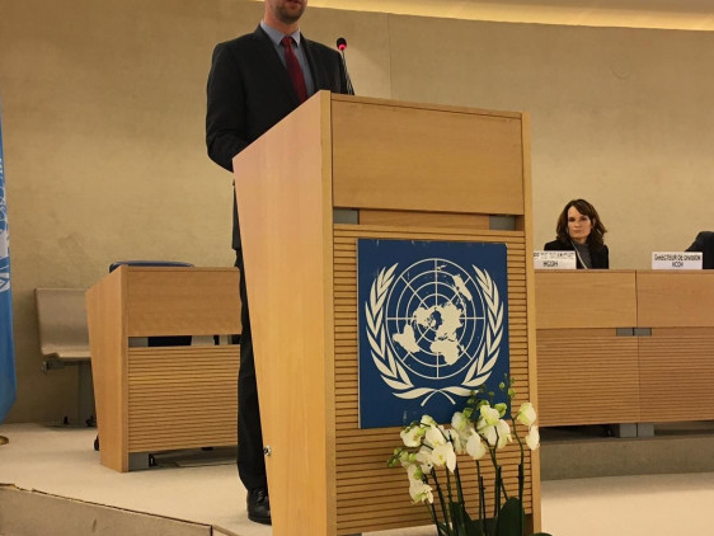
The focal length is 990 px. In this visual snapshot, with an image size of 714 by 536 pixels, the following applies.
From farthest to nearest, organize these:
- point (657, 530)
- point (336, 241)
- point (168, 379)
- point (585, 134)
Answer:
point (585, 134) > point (168, 379) > point (657, 530) > point (336, 241)

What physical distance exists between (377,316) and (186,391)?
2.01 m

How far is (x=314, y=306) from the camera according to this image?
2.04 meters

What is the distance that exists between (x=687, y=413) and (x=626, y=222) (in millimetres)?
3637

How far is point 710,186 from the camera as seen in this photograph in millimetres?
8105

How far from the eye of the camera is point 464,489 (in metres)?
2.15

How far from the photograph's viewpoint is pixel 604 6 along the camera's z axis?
785 centimetres

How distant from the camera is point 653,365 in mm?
4501

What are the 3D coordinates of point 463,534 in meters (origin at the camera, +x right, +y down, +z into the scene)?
(0.22, 0.56, 2.09)

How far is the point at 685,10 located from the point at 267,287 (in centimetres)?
664

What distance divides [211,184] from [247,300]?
4.53 m

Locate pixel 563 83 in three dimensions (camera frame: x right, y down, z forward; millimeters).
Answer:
(1624, -1458, 7855)

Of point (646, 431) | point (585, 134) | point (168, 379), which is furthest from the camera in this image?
point (585, 134)

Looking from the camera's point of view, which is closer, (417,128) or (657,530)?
(417,128)

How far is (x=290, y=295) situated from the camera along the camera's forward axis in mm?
2176

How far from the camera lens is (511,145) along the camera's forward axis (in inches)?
88.4

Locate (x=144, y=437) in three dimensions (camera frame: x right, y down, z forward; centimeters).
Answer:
(-82, 65, 376)

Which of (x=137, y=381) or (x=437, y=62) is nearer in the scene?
(x=137, y=381)

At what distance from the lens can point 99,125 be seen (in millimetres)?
6675

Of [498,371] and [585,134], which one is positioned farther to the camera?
[585,134]

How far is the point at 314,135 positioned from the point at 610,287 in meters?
2.75

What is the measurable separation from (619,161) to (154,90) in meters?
3.69

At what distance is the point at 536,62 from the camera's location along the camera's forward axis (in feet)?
25.6
